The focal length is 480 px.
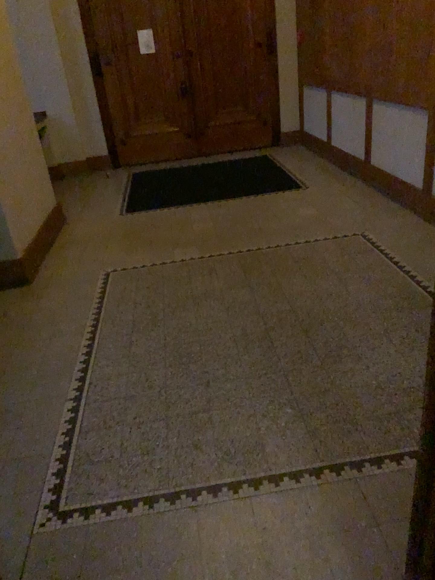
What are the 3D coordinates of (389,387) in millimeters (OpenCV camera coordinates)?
(798, 478, 2232)

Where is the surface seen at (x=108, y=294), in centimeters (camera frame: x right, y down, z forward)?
(-77, 8, 346)

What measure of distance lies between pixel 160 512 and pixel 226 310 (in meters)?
1.49

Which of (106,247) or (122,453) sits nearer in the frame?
(122,453)

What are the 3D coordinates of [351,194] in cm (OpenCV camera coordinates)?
(137, -90, 493)

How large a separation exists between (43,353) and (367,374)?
1.82 meters

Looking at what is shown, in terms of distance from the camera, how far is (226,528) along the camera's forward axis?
167 cm

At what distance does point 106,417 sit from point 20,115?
2919 millimetres

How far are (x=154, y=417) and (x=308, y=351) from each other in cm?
88

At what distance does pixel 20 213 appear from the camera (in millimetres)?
3883

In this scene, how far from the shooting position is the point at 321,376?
237 centimetres

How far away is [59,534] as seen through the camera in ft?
5.67

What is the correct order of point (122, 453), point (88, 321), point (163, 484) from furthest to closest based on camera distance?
1. point (88, 321)
2. point (122, 453)
3. point (163, 484)

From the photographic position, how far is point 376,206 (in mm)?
4562

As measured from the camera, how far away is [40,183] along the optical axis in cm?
428

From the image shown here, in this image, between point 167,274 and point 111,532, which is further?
point 167,274

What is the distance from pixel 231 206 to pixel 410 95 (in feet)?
6.27

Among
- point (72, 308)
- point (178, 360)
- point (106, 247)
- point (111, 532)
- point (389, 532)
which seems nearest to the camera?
point (389, 532)

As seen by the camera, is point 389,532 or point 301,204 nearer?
point 389,532

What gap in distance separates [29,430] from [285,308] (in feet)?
5.23

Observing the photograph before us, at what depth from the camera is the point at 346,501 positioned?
172cm

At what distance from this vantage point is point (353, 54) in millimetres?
4965

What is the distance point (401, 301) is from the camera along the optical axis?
294 cm
